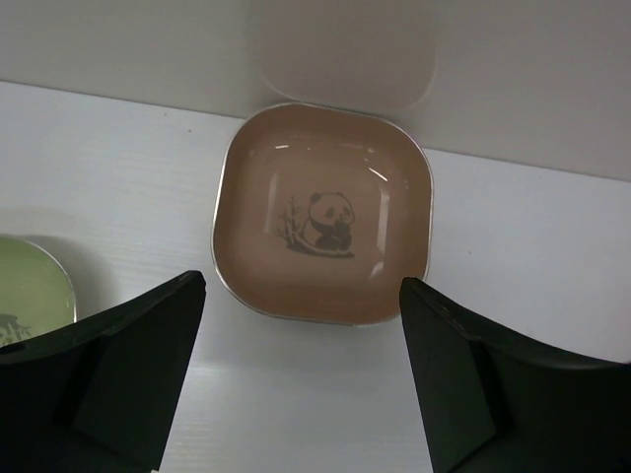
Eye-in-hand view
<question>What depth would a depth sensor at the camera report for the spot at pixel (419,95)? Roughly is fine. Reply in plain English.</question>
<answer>Its depth is about 235mm.</answer>
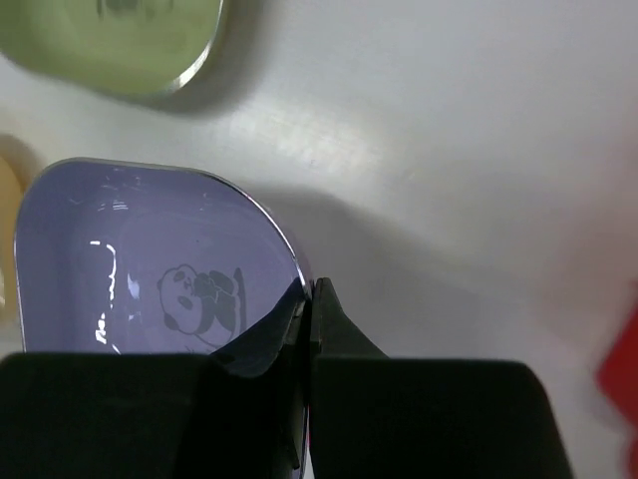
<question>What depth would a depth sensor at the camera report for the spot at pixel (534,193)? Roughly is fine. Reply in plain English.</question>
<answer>Its depth is about 203mm.</answer>
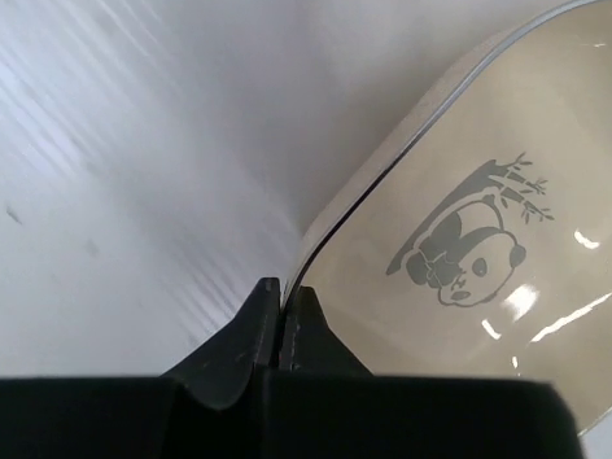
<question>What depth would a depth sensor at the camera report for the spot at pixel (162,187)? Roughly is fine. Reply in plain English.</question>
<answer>Its depth is about 166mm.</answer>
